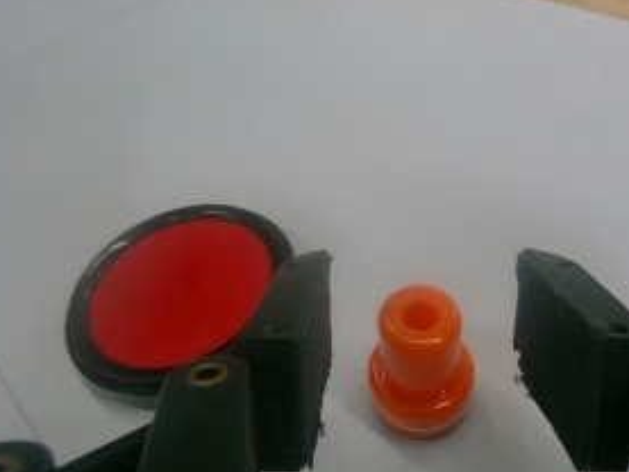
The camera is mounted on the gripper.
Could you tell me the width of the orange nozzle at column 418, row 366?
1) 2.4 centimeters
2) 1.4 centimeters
1)

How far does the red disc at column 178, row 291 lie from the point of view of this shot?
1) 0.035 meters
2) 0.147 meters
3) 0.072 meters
2)

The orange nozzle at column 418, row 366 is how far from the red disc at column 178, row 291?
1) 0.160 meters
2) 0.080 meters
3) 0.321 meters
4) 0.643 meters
2)

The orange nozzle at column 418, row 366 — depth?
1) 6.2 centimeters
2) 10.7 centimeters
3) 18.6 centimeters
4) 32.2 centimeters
2)

